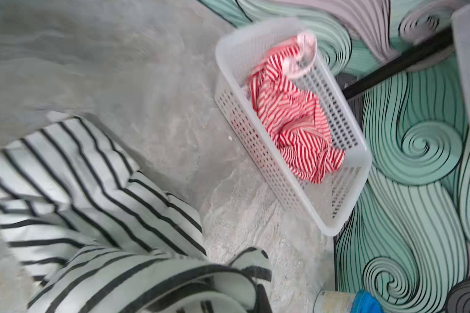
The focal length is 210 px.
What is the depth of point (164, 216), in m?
0.283
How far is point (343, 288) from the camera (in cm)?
54.5
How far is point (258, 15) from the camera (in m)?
0.485
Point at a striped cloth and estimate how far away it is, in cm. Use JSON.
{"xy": [288, 109], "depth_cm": 45.1}
